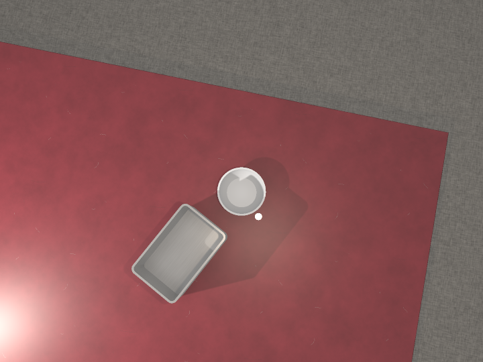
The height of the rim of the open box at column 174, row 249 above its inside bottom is 106 mm.
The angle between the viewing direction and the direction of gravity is 7 degrees.
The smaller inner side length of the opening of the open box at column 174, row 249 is 123 mm.
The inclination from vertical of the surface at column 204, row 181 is 90 degrees.
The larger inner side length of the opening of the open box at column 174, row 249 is 195 mm.
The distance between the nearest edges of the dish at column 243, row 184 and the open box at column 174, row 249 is 46 mm.
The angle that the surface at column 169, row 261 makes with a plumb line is 90 degrees.
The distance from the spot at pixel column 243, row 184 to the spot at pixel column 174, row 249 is 247 mm.
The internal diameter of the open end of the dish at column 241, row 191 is 115 mm.
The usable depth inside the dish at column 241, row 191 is 32 mm.
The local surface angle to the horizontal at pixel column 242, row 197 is 0 degrees.
